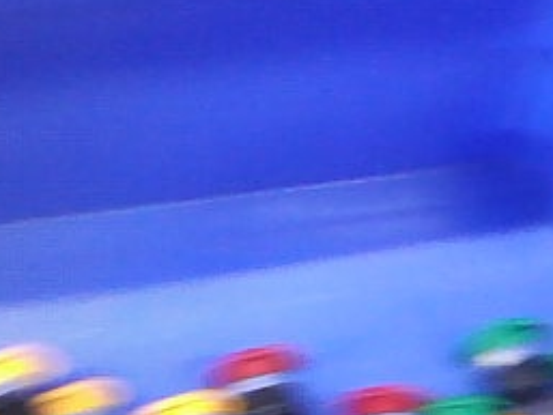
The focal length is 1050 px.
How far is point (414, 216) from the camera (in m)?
0.517
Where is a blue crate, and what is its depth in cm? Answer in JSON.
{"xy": [353, 119], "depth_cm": 48.7}
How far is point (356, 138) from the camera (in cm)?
49.9
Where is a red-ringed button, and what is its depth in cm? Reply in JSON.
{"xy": [259, 362], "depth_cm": 43.4}
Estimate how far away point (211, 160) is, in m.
0.487
